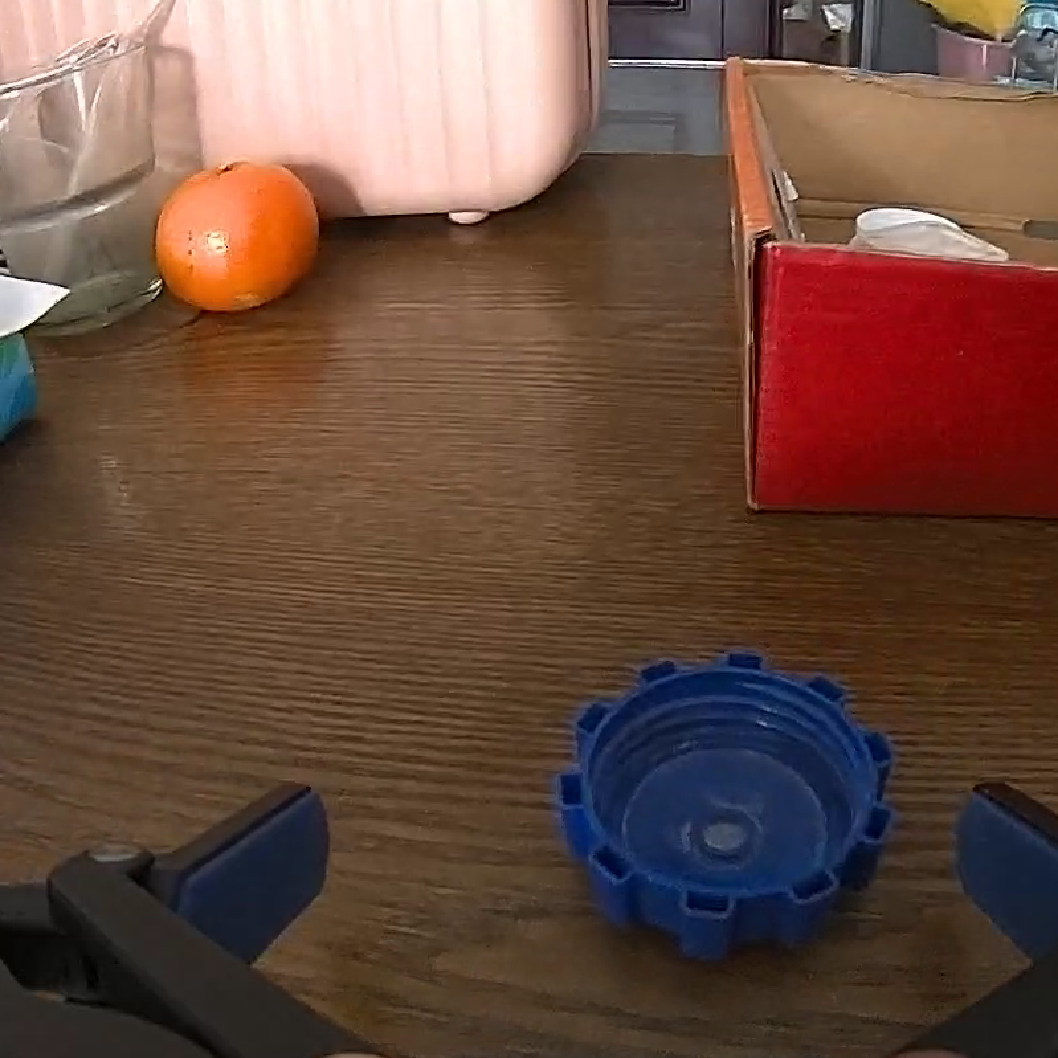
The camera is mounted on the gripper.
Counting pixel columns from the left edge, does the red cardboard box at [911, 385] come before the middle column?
no
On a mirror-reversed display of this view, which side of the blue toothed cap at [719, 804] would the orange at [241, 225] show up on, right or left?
right
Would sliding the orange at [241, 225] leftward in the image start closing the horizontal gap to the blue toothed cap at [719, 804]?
no
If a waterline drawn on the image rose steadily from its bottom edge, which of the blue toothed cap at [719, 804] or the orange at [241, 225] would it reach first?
the blue toothed cap
